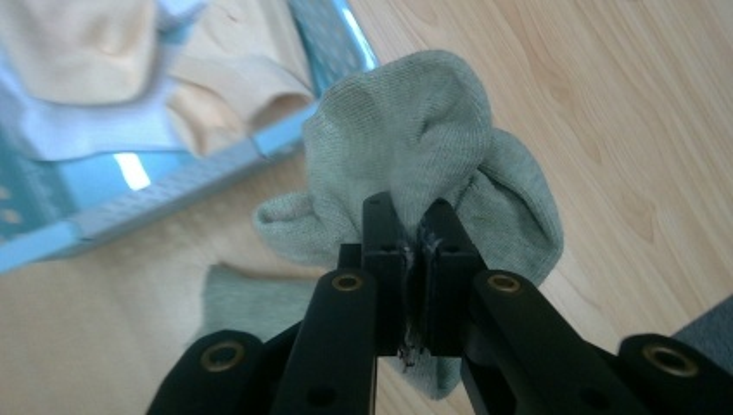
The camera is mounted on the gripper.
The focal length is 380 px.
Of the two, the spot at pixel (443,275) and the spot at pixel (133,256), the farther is the spot at pixel (133,256).
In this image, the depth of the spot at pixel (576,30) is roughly 0.276 meters.
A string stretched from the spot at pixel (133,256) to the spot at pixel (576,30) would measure 0.340 meters.
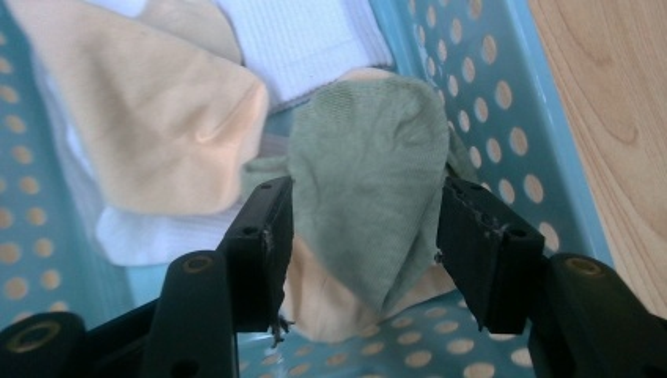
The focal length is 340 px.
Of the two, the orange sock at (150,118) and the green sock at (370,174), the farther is the orange sock.
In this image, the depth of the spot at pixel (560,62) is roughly 0.167 meters.
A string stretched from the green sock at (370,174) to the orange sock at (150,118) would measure 0.102 meters.
